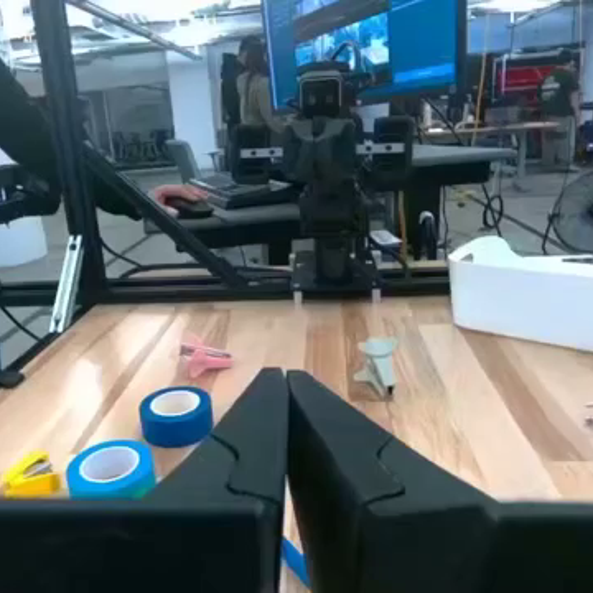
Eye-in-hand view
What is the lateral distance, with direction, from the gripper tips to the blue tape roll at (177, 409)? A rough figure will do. left: 6 centimetres
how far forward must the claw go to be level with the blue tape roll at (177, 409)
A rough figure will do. 31 centimetres
